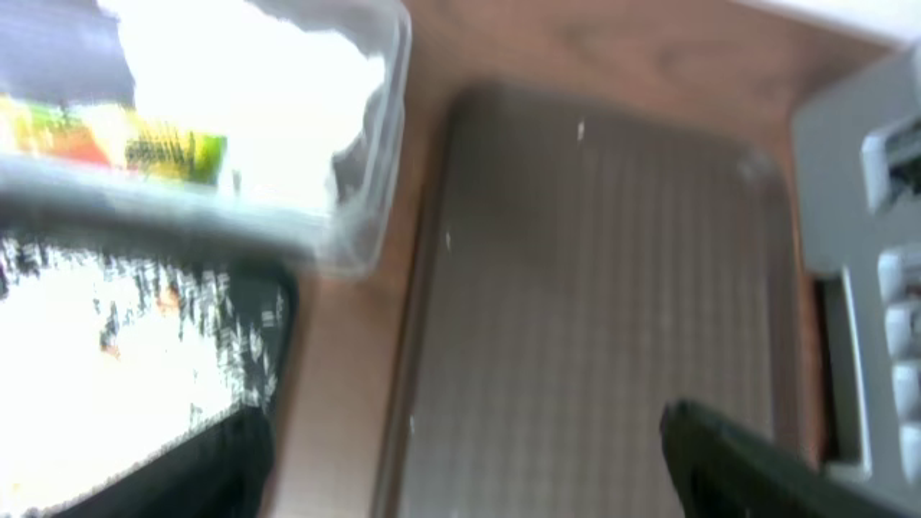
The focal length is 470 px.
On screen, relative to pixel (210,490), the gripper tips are higher.
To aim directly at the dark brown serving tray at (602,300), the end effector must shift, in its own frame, down.
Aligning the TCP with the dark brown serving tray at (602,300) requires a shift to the right.
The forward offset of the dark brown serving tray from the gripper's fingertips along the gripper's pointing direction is 23cm.
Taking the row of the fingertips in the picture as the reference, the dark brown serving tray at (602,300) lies above it.
